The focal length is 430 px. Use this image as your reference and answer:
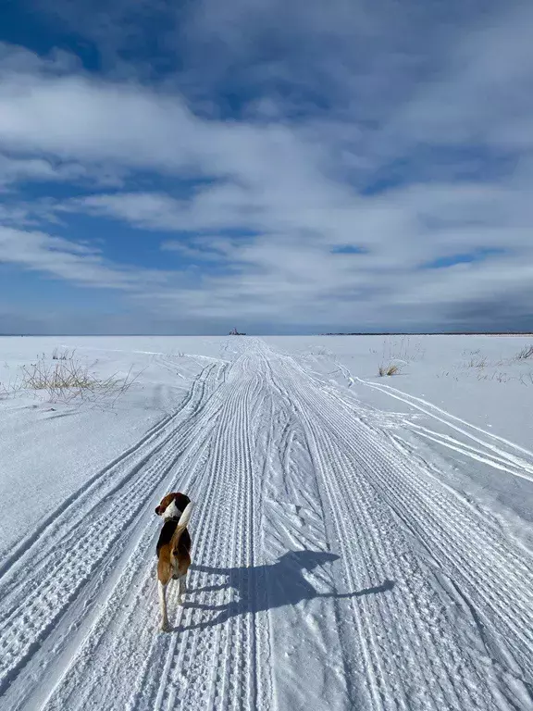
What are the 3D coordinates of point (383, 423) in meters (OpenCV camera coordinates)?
(1.95, 1.13, 7.11)

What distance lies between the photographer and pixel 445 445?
5.84 m

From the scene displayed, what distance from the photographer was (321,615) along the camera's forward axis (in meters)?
2.41

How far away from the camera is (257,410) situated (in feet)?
25.8

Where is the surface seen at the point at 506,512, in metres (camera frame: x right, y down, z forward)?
(2.14, 1.40, 3.81)

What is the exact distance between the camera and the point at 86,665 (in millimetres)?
2020

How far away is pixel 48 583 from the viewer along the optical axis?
263cm

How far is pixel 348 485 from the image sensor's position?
4371 millimetres

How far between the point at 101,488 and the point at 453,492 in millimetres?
3464

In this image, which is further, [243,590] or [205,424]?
[205,424]

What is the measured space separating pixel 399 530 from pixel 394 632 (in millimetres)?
1230

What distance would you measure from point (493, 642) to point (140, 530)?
245 cm

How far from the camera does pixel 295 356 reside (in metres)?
19.7

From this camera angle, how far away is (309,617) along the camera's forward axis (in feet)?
7.81

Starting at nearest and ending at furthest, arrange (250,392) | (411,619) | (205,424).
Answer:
1. (411,619)
2. (205,424)
3. (250,392)

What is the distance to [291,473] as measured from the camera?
15.4 feet

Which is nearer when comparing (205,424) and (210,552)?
(210,552)

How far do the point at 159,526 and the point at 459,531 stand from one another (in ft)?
7.99

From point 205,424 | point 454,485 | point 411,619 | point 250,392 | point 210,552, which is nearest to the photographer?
point 411,619

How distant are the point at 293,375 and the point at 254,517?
9.50m

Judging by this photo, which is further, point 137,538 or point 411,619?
point 137,538

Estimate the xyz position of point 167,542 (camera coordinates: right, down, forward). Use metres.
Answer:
(-0.52, 0.99, 2.25)

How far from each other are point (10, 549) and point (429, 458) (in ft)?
14.8
